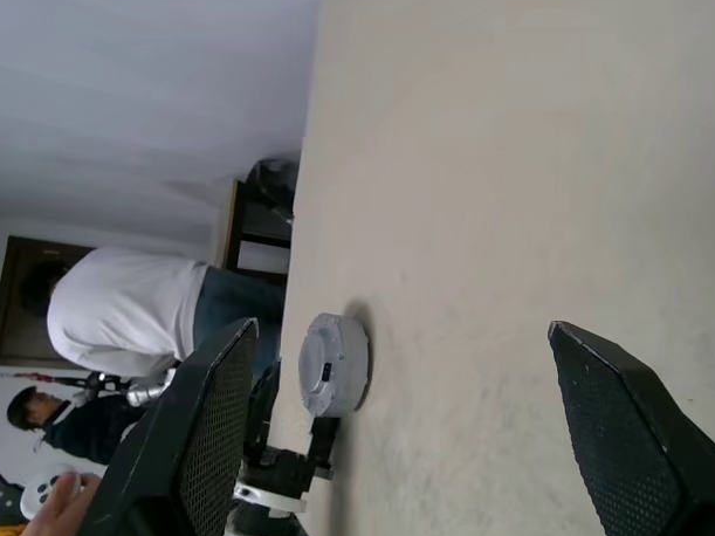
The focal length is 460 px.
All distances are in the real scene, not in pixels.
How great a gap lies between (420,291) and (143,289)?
3.630 feet

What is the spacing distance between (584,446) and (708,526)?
0.090ft

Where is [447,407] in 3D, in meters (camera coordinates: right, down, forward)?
(0.051, 0.080, 0.263)

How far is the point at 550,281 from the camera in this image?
20.6 cm

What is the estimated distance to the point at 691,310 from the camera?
15.1cm

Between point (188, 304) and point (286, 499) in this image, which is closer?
point (286, 499)

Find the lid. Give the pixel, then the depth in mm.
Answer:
(334, 362), 369 mm

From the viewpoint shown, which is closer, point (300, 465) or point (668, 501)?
point (668, 501)

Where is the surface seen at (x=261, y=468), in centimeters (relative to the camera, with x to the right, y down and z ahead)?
(-7.8, 16.2, 37.0)

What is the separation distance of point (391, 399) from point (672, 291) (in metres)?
0.208

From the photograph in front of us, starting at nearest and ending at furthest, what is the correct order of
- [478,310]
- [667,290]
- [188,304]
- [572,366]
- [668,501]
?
[668,501], [572,366], [667,290], [478,310], [188,304]

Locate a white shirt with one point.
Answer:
(123, 309)

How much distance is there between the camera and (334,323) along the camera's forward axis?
1.267 ft

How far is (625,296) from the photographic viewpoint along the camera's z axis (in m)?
0.172

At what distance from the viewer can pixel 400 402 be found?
0.314 metres

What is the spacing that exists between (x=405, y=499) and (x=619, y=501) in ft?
0.776

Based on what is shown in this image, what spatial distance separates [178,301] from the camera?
1213 millimetres

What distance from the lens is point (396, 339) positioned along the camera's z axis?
13.14 inches

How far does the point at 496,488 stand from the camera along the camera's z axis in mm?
216
